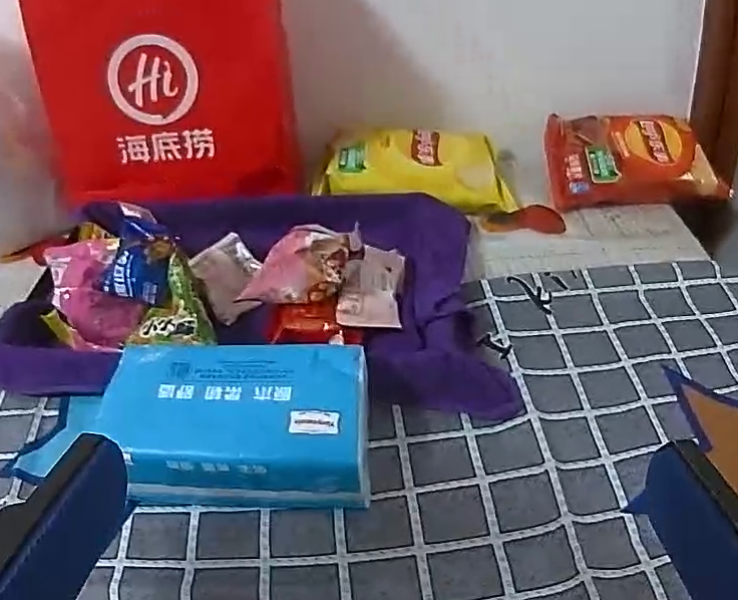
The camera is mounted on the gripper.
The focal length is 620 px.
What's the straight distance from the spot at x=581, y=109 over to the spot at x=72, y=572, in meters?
0.706 m

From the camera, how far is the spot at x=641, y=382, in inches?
Somewhere near 16.3 in.

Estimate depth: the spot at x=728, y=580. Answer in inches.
Depth: 2.9 in.

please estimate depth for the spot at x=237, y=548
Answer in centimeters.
33.6 cm.

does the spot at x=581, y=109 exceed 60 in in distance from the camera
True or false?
false

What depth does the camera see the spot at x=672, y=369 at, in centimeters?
Its depth is about 42.0 cm.

